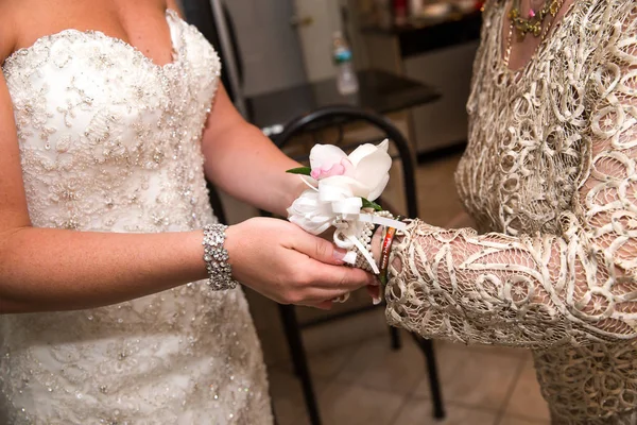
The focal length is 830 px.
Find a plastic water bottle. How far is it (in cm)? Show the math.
Pixel: (344, 66)
Endpoints: (338, 31), (349, 94)
Size in pixels = sqrt((349 - 338)^2 + (94 - 31)^2) = 64 px
True size ≈ 17.9 cm
Depth = focal length * true size / size in pixels = 830 * 17.9 / 64 = 232.1 cm
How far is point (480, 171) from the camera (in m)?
1.151
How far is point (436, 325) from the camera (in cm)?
102.5
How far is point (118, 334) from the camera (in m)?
1.106
